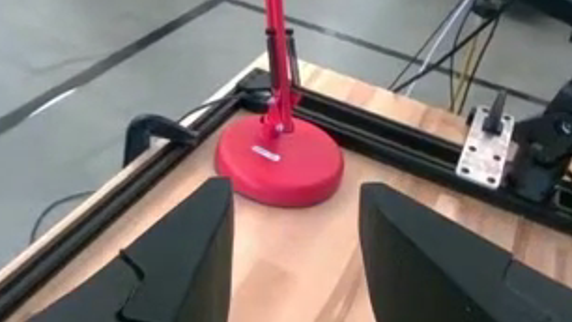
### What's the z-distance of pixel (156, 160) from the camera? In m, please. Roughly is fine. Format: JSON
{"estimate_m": 0.66}

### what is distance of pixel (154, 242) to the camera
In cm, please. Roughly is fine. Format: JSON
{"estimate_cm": 8}

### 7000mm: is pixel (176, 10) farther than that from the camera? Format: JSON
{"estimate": false}

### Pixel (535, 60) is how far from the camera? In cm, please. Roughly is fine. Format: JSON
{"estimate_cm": 313}

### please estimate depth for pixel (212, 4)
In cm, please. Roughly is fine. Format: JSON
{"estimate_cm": 311}

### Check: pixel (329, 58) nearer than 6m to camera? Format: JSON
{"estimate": true}

